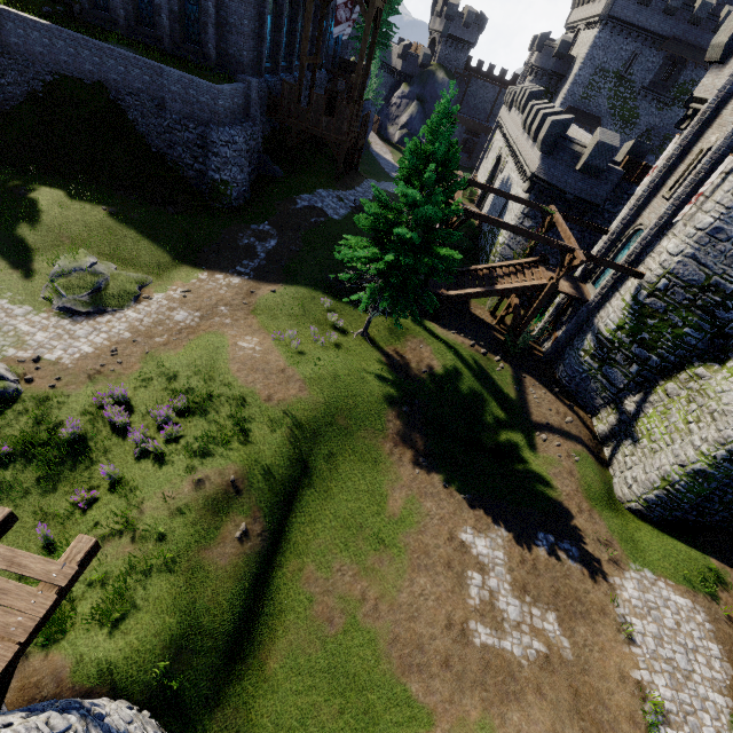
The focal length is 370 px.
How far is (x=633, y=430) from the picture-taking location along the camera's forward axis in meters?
18.0

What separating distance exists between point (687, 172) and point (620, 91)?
137ft

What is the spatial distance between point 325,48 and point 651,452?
145 feet

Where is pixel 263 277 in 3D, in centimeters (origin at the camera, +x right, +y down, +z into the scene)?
(-592, -513, 2117)

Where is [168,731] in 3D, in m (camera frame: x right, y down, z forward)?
(-4.21, 7.76, 7.80)

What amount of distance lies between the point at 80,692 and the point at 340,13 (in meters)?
35.0

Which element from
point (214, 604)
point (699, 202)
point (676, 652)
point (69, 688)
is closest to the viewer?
point (69, 688)

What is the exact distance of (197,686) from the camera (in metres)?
8.48

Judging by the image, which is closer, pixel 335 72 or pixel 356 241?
pixel 356 241

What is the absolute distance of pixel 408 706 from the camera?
9.93 m

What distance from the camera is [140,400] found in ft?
46.1

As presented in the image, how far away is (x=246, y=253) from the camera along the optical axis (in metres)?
22.0

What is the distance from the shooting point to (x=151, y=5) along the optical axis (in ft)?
74.6

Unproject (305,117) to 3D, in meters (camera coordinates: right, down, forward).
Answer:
(-4.44, -18.06, 26.58)

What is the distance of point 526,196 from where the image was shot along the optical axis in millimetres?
26781

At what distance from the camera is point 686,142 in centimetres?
1738

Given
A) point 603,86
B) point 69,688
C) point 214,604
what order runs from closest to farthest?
point 69,688 < point 214,604 < point 603,86

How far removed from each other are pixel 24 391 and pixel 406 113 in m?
61.5

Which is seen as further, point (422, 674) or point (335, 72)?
point (335, 72)

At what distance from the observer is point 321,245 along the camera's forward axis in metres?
23.0

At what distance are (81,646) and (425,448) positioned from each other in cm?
1233

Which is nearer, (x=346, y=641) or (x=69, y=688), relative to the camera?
(x=69, y=688)

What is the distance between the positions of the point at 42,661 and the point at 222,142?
24.5 m
